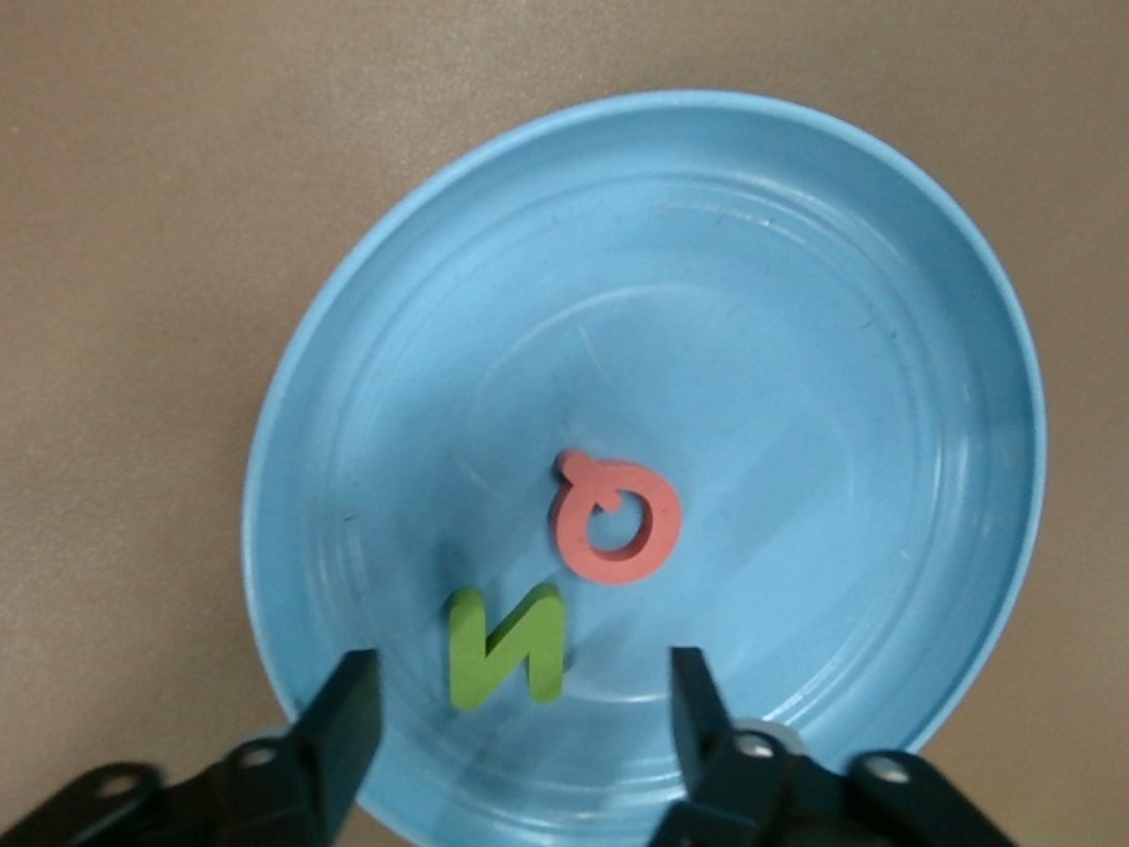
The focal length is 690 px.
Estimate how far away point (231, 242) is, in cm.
15.1
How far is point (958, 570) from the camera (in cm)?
19.2
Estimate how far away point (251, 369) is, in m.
0.158
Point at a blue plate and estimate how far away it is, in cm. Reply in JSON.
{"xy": [792, 267], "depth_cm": 17.2}
